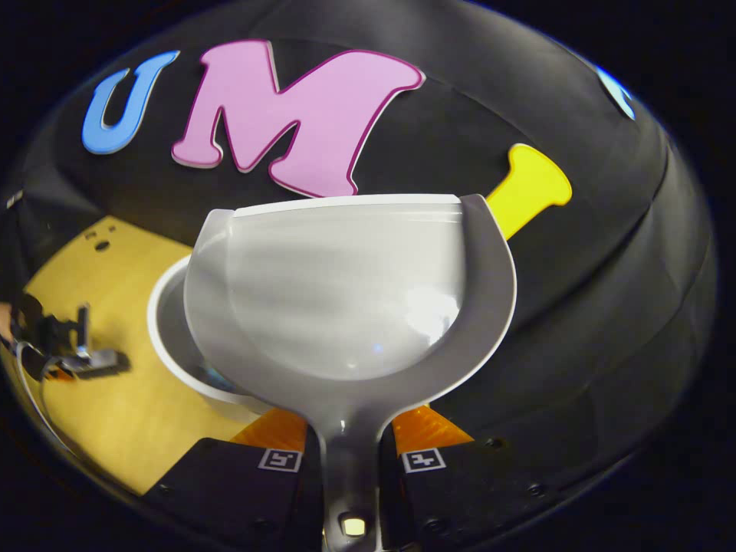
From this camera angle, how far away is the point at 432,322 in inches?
5.81

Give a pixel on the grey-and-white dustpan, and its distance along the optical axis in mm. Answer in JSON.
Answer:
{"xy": [339, 299], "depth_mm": 149}

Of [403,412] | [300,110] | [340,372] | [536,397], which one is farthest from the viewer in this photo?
[536,397]

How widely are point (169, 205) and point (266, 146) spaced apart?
0.315 meters

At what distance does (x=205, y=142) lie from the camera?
0.264m

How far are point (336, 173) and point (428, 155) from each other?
0.137 m

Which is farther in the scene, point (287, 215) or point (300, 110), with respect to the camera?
point (300, 110)

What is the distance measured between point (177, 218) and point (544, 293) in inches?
37.72

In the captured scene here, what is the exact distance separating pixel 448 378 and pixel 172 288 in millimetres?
274

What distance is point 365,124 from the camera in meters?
0.262

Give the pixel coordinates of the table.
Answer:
[109,414]

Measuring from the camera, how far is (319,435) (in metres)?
0.084

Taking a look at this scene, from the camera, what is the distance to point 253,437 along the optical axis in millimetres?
74

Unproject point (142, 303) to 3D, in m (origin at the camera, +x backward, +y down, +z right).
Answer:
(-0.360, 0.066, -0.489)

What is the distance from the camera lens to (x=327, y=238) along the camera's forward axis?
0.504ft

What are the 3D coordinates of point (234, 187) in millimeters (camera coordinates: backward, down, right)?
(-350, -175, -224)

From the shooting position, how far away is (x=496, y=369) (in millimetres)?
672

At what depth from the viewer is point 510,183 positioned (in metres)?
0.330

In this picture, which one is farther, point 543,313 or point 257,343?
point 543,313
